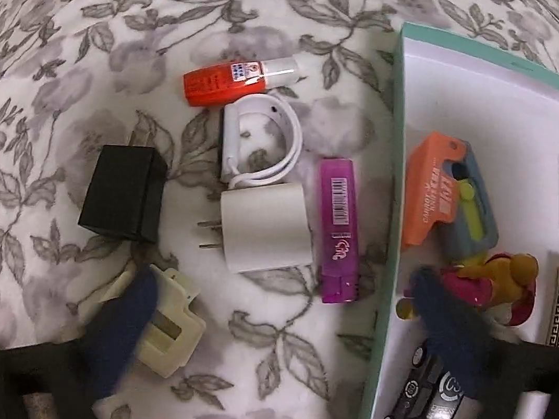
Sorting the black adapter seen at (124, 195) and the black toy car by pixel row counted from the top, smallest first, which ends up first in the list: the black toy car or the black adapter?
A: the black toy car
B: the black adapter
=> B
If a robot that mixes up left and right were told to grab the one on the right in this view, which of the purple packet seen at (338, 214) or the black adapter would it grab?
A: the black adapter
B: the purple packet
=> A
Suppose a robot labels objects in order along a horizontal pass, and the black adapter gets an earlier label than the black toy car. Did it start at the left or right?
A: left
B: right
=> A
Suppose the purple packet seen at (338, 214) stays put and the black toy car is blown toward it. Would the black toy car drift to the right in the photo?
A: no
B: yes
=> A
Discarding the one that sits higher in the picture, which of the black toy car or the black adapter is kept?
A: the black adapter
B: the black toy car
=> B
